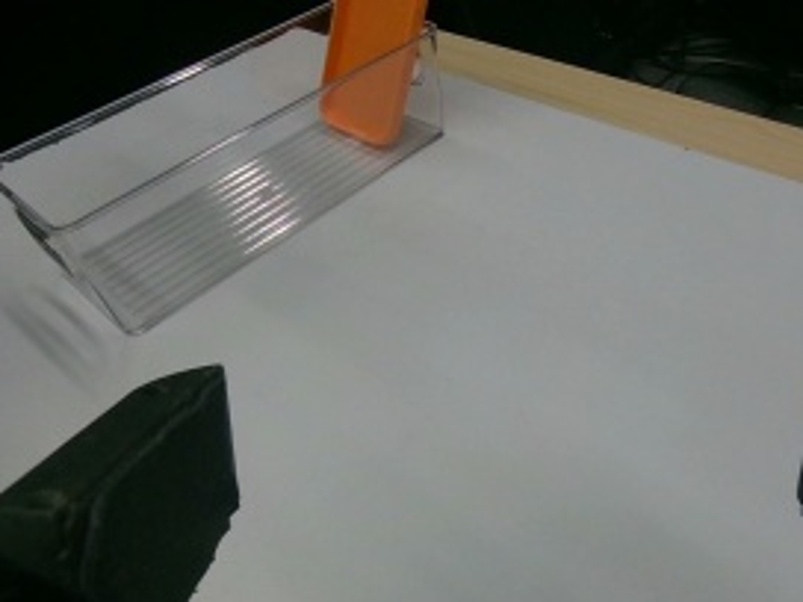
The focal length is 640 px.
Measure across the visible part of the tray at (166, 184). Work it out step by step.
Actual span ≈ 25.4 cm
Edge pixels: (49, 253), (434, 72)
Span in the image = √((434 - 49)² + (253 - 72)²) = 425 px
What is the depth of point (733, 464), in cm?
25.9
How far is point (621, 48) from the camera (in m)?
1.705
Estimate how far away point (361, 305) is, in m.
0.343
